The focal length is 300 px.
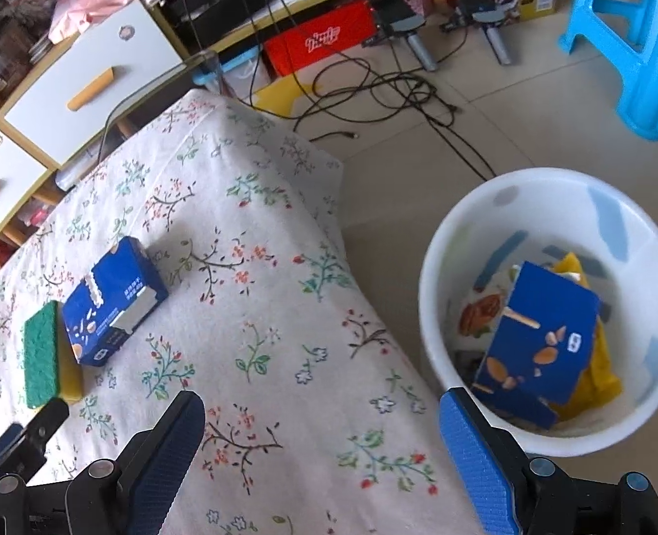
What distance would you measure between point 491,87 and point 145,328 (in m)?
0.769

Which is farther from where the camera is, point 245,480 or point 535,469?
point 245,480

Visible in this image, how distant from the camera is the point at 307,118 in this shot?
0.672 metres

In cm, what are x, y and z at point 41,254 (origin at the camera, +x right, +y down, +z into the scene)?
(-34.9, -2.5, 28.9)

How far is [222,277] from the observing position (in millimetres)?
211

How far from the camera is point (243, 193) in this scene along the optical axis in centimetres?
23.1

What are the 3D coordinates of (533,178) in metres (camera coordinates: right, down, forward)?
(0.156, -0.070, 0.210)

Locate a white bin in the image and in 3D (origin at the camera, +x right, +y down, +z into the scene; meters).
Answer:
[553,199], at (0.183, -0.059, 0.221)

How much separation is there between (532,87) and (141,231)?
79.5cm

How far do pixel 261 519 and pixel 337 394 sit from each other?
0.091 meters

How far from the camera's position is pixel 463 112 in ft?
1.898

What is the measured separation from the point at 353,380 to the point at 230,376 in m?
0.075

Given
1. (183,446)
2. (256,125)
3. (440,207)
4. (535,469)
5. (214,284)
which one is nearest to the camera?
(535,469)

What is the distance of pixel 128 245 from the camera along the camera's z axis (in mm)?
220

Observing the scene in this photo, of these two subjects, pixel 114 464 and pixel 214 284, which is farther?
pixel 214 284

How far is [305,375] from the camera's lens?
0.175 meters

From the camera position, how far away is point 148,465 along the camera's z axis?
0.201 ft

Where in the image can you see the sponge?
[42,360]

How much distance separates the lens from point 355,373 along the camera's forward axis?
170 millimetres
